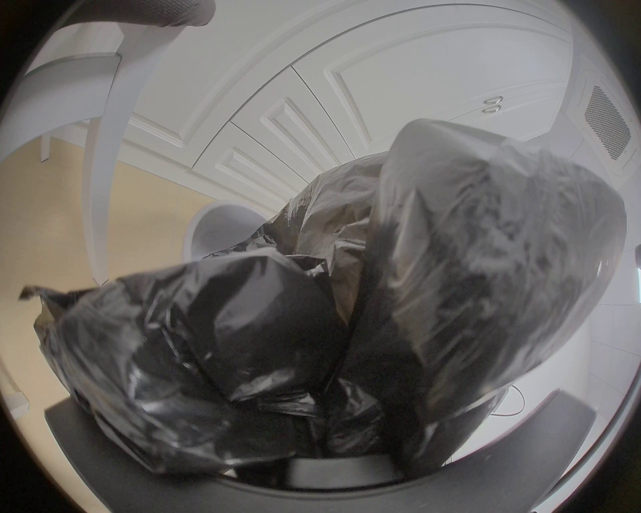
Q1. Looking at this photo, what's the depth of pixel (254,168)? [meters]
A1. approx. 0.462 meters

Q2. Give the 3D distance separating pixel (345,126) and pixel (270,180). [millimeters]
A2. approx. 283 millimeters

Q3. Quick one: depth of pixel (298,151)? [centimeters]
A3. approx. 45.3 centimeters

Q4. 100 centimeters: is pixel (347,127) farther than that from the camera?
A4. no

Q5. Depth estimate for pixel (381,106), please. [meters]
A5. approx. 0.360 meters

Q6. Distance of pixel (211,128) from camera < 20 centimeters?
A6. no

